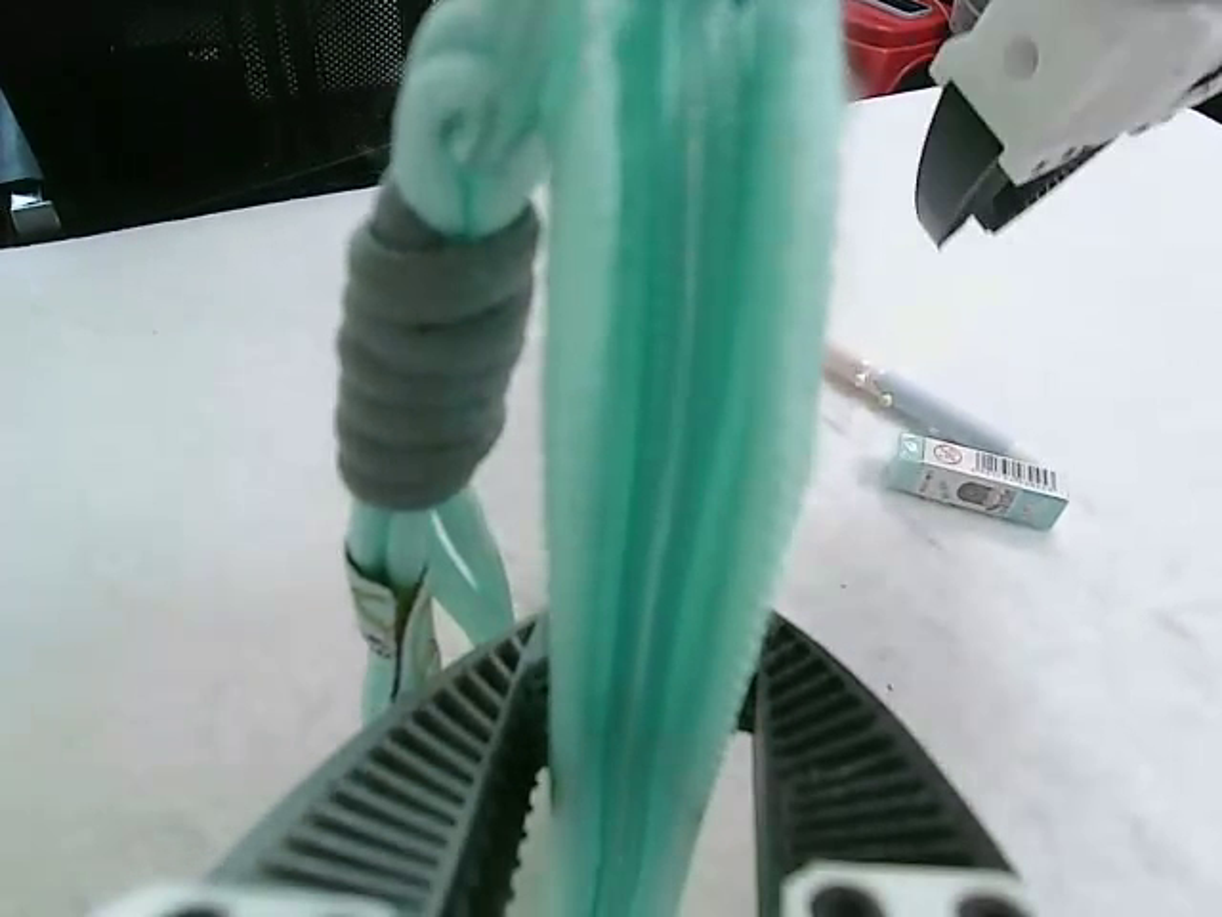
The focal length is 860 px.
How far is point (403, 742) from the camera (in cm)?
9.7
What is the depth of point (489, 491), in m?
0.300
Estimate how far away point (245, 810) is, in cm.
22.4
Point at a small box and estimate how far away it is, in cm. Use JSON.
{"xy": [944, 472], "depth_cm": 31.2}
